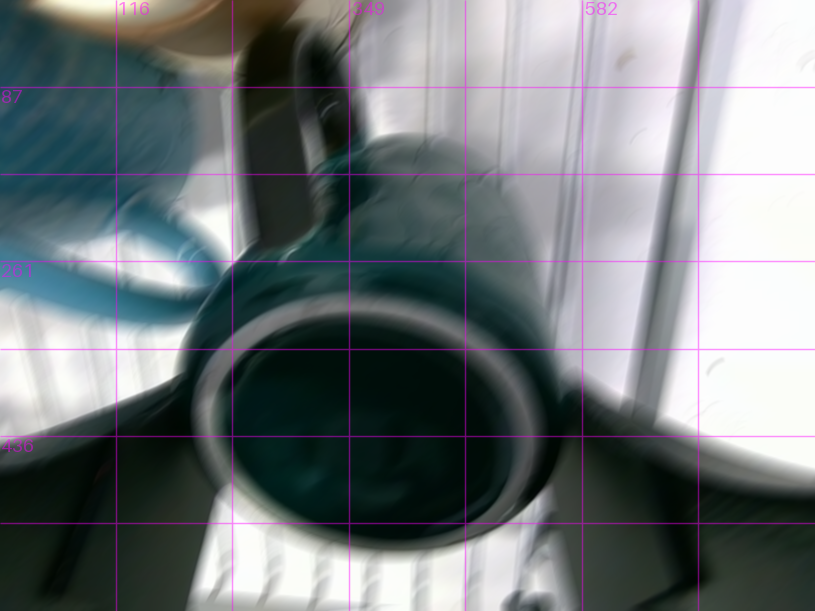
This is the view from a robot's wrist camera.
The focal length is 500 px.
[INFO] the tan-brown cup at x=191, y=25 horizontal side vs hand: left
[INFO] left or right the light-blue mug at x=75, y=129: left
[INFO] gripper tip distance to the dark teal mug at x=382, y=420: 6 cm
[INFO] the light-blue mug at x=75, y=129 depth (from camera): 12 cm
